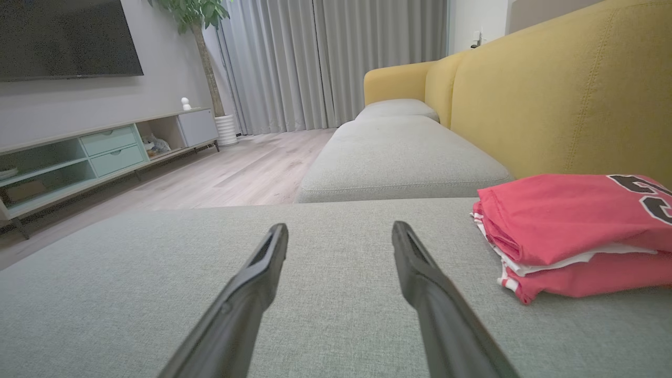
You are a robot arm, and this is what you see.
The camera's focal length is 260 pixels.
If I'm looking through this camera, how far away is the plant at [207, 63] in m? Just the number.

3.00

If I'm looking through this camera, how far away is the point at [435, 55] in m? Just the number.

3.10

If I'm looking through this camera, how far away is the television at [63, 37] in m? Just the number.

1.69

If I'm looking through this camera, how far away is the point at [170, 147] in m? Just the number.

2.60

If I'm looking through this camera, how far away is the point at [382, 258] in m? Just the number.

0.29

